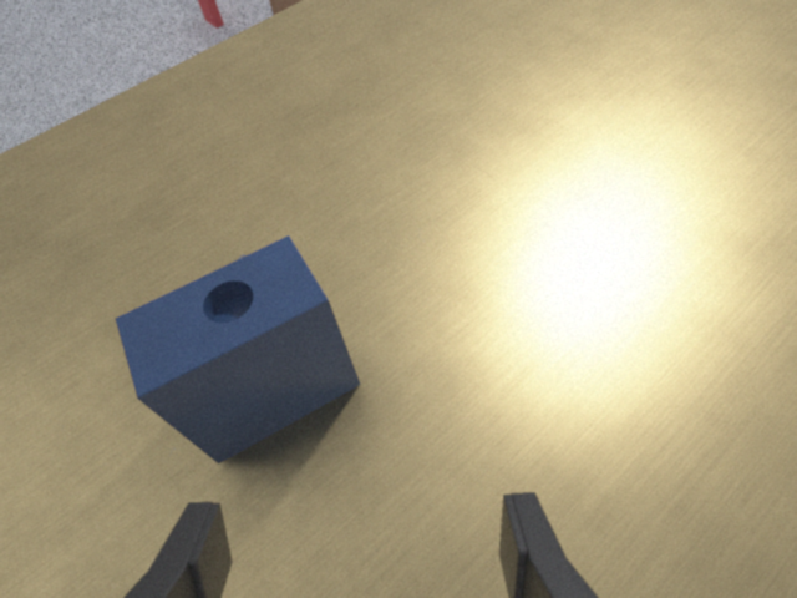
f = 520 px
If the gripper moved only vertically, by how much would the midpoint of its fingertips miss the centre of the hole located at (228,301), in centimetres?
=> 11.4 cm
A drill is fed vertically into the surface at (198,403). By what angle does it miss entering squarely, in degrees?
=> 90°
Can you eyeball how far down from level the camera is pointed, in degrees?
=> 55°
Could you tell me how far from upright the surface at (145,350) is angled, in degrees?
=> 90°
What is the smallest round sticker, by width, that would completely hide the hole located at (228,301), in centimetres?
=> 2.1 cm
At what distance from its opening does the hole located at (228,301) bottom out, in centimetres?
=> 1.1 cm
